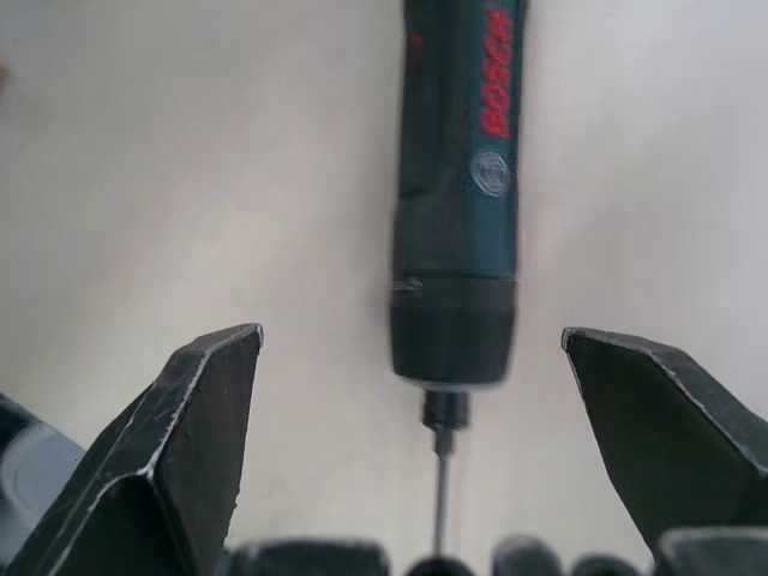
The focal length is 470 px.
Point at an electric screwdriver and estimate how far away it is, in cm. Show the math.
Pixel: (454, 258)
Endpoints: (392, 274), (514, 278)
Span in pixels = sqrt((514 - 392)^2 + (278 - 274)^2) = 122 px
Actual span: about 3.7 cm
Depth = focal length * actual span / span in pixels = 470 * 3.7 / 122 = 14.3 cm
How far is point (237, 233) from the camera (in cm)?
16.5
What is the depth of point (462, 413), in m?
0.143
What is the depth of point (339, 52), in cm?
16.1
